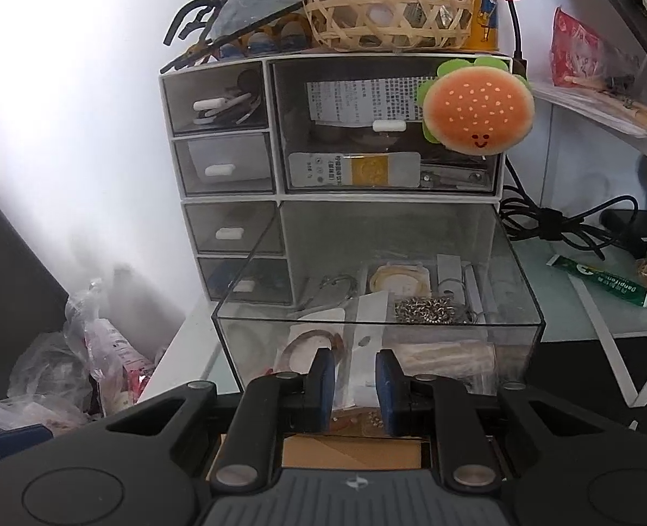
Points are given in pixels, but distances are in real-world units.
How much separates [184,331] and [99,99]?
31.6 cm

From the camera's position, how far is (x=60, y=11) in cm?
33.9

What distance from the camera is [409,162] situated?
0.237 meters

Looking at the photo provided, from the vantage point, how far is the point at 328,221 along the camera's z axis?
0.273 m

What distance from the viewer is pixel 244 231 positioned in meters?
0.279

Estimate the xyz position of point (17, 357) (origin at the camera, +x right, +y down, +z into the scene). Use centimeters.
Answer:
(-46.2, 13.9, 46.4)

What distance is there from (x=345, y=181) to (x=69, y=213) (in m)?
0.463

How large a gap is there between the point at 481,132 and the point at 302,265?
0.155 metres

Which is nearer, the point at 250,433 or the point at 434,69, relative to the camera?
the point at 250,433

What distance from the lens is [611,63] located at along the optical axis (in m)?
0.221

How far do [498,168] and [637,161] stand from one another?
0.853ft

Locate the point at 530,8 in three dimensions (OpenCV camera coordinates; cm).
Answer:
(18.2, -23.2, 27.7)

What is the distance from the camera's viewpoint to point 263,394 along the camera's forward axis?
3.34 inches

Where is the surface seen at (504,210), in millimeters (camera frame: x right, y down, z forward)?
(173, -51, 357)

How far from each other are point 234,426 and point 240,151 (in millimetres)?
209

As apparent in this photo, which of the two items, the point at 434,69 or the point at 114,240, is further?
the point at 114,240

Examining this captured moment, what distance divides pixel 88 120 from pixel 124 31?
0.124 meters

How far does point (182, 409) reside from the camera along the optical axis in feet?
0.253

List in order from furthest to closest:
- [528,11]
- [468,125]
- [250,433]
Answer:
[528,11] > [468,125] > [250,433]

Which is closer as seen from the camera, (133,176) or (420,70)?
(420,70)

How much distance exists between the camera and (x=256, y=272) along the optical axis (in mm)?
297

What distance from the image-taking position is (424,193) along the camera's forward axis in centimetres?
24.3

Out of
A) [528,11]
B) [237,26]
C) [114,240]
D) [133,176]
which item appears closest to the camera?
[237,26]
